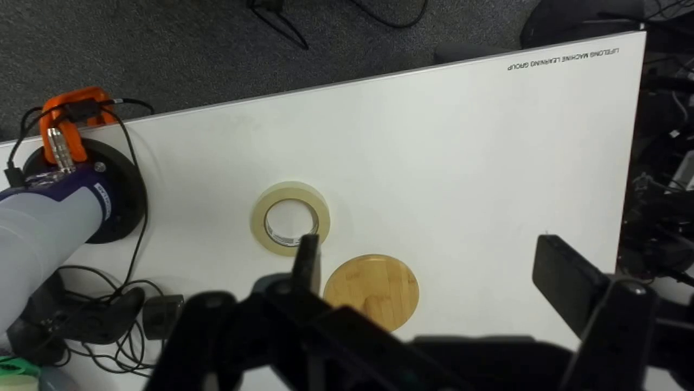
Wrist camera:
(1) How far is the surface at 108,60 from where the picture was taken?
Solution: The surface at 108,60 sits about 122.5 centimetres away.
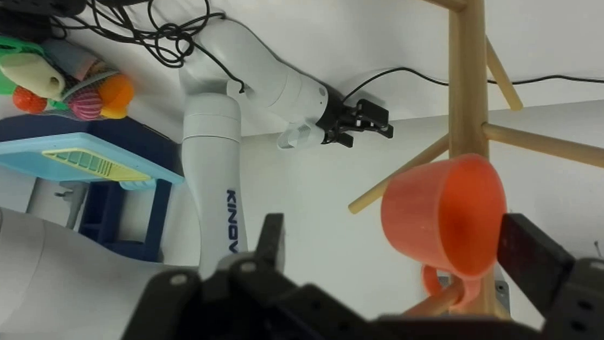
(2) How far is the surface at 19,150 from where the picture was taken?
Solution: The surface at 19,150 sits about 85.1 centimetres away.
